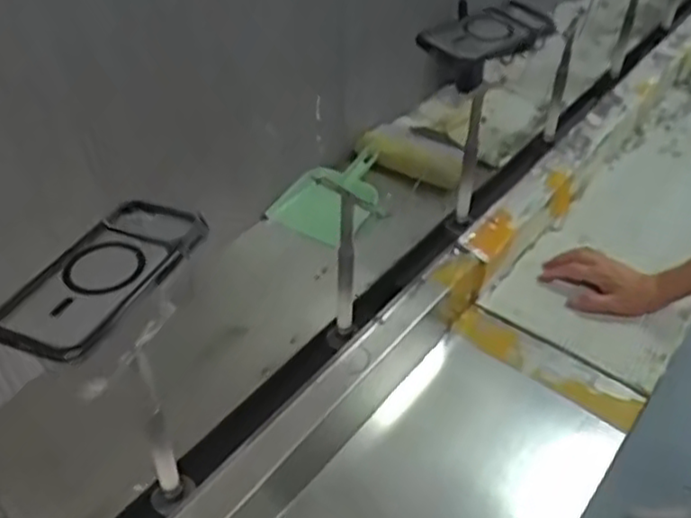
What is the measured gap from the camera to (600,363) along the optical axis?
0.87 meters

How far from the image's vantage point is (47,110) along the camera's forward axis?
0.65 m

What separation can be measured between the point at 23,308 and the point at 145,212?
0.392 ft

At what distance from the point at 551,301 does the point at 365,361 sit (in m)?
0.30

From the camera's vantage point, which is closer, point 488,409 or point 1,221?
point 1,221

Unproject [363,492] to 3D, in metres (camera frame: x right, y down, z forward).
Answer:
(0.026, 0.330, 1.011)

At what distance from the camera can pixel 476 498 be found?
98.6 centimetres

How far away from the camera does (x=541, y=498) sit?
941 mm

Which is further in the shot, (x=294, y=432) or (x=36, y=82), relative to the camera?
(x=294, y=432)

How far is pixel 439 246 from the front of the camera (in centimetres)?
100.3

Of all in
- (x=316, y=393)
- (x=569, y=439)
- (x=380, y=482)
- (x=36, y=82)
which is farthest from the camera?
(x=380, y=482)

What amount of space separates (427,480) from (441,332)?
239mm

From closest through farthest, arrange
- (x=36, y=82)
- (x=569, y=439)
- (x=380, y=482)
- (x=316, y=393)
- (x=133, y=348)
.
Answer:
1. (x=133, y=348)
2. (x=36, y=82)
3. (x=316, y=393)
4. (x=569, y=439)
5. (x=380, y=482)

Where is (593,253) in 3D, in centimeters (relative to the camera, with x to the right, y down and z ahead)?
(32.8, -0.8, 94.6)

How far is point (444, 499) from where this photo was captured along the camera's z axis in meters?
1.00

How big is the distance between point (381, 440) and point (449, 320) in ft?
0.70

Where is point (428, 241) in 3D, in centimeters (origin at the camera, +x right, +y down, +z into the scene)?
(11.7, -2.5, 100.2)

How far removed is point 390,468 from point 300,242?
0.35 m

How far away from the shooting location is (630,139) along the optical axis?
3.994 ft

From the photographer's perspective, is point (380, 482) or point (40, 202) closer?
point (40, 202)

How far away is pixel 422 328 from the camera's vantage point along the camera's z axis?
2.891ft

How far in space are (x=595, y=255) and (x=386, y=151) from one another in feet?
1.13

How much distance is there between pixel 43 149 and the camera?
662mm
